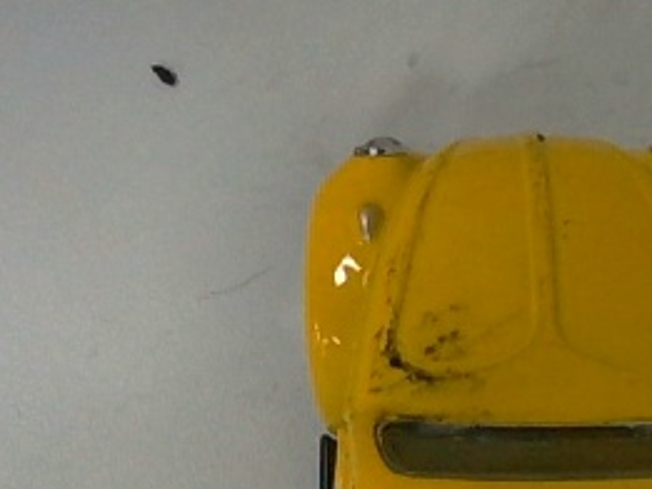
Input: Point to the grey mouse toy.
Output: Grey mouse toy not found
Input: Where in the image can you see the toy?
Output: (545, 472)
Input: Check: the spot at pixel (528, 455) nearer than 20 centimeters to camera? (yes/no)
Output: Yes
